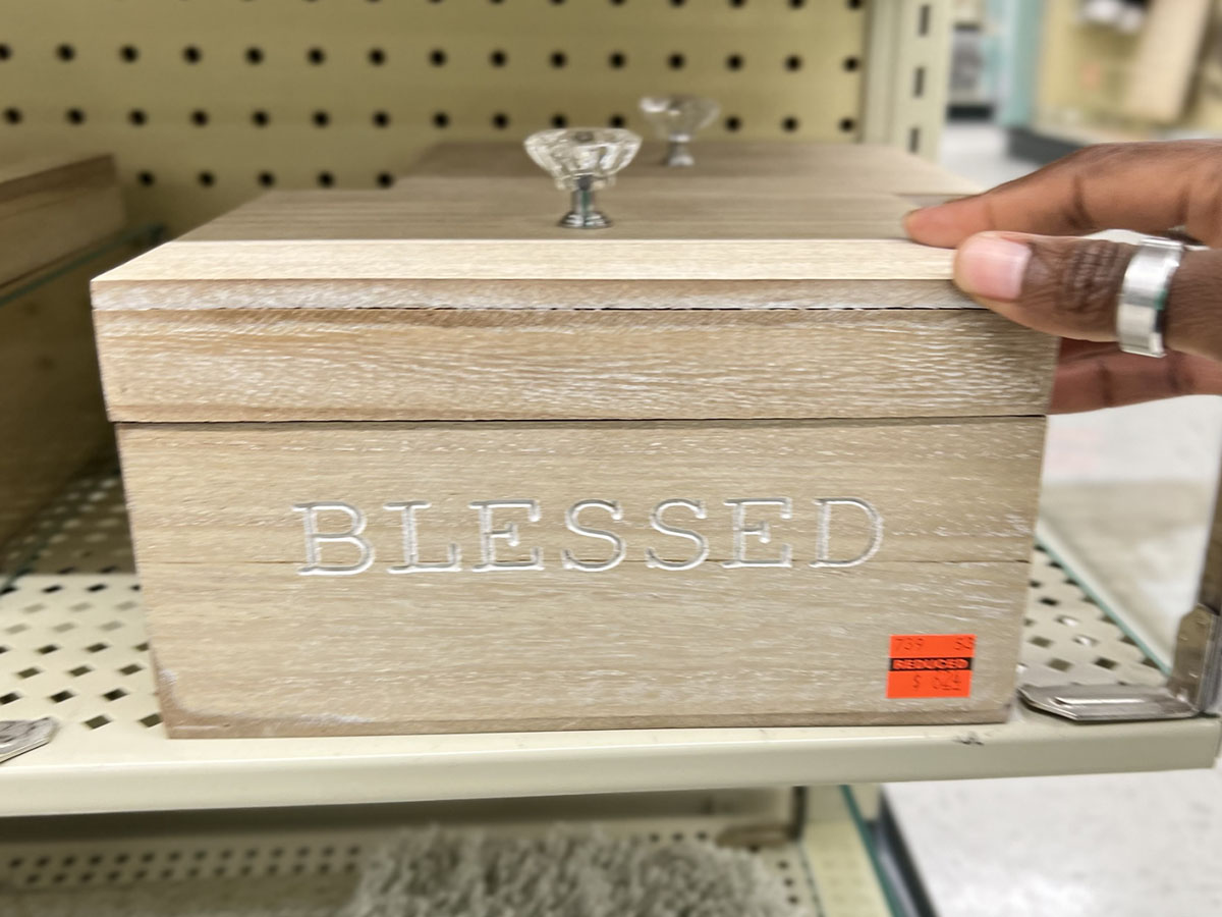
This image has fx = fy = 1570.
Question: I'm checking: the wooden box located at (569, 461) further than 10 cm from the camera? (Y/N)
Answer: Y.

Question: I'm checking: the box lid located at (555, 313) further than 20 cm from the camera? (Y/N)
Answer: Y.

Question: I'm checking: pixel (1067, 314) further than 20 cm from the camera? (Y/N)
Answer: Y.

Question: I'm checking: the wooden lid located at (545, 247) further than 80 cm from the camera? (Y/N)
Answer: N.

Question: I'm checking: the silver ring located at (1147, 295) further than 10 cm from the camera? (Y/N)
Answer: Y.

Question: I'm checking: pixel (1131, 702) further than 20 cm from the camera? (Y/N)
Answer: Y.

